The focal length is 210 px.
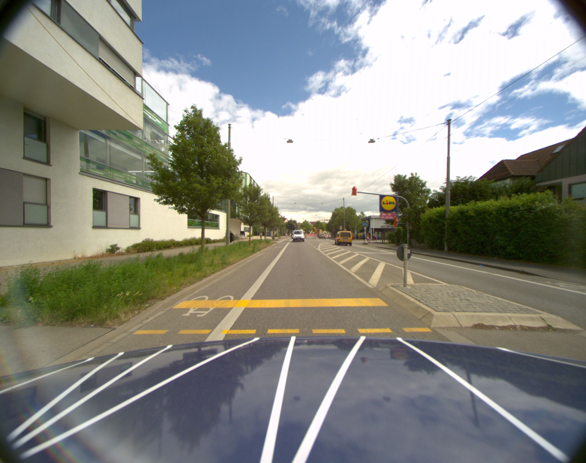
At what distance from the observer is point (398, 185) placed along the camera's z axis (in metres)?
32.0

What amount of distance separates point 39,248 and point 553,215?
23.1m

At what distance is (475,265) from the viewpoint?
1065cm

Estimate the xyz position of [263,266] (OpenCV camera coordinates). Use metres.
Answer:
(-1.53, 1.65, 10.37)

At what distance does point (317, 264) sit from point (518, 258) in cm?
1065

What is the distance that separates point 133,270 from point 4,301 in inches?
88.0

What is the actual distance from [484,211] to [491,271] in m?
5.53

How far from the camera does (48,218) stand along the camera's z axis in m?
9.65

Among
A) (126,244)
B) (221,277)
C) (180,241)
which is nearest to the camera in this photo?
(221,277)

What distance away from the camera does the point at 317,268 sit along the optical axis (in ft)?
29.6

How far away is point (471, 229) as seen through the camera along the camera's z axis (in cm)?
1323

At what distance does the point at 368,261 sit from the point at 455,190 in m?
14.1

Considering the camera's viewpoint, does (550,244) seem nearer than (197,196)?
No

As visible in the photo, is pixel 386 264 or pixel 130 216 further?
pixel 130 216

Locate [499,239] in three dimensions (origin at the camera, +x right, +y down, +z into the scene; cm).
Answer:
(1150, 34, 1151)

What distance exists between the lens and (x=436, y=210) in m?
16.5

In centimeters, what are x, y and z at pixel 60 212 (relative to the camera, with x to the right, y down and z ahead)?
(-1146, -105, 1009)

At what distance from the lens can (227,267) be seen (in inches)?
366

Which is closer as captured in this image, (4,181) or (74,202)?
(4,181)

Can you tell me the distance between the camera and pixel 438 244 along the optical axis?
16640 mm

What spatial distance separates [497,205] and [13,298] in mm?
18730

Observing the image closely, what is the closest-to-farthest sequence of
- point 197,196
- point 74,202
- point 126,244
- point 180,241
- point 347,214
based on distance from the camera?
1. point 197,196
2. point 74,202
3. point 126,244
4. point 180,241
5. point 347,214

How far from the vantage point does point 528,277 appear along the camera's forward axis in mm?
7926
